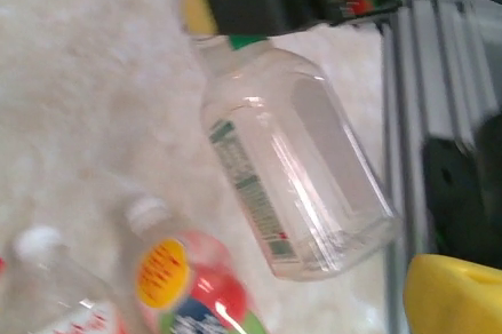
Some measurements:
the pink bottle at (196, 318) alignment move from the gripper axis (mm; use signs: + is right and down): [0, 151]
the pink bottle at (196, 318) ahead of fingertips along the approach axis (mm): 112
